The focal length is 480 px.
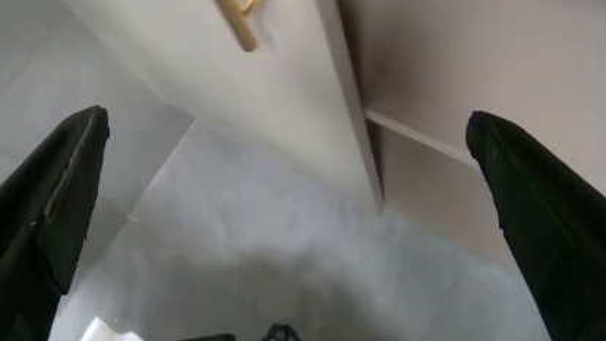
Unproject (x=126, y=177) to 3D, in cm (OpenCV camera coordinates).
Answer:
(-31.2, 1.3, 82.7)

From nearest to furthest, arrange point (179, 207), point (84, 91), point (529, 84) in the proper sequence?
point (529, 84)
point (84, 91)
point (179, 207)

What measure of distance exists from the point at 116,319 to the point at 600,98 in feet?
2.640

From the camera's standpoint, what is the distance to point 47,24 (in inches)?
21.16

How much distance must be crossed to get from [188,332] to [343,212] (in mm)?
330

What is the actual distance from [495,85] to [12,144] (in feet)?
1.903

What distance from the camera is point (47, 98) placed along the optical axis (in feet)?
1.973

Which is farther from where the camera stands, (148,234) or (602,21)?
(148,234)

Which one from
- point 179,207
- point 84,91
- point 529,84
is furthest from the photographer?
point 179,207

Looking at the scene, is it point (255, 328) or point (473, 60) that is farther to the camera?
point (255, 328)

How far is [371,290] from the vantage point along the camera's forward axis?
759 mm

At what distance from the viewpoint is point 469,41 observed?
1.343ft

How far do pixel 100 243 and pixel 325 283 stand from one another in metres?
0.425

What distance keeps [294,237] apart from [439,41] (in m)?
0.472

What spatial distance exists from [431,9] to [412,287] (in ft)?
1.482

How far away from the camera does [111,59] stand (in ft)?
2.131

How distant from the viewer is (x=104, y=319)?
86.5 cm

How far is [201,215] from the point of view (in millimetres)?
863

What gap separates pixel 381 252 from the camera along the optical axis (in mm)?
766

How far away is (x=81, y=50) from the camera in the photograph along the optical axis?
23.57 inches

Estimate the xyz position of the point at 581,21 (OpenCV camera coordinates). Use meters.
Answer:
(0.221, -0.120, 0.395)

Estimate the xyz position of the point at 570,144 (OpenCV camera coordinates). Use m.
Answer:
(0.195, -0.020, 0.371)

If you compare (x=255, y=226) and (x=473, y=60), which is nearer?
(x=473, y=60)
